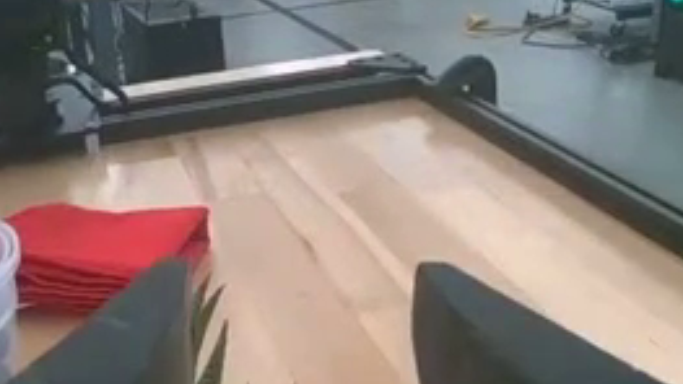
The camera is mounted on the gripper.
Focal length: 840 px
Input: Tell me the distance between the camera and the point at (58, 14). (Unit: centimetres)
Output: Around 68.6cm.
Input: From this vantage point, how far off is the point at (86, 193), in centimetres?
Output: Around 66.1cm.
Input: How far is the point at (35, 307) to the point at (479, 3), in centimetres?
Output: Around 455.1cm.
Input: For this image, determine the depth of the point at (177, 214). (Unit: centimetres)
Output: Around 55.7cm.
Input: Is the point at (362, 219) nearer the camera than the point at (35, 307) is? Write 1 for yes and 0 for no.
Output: 0
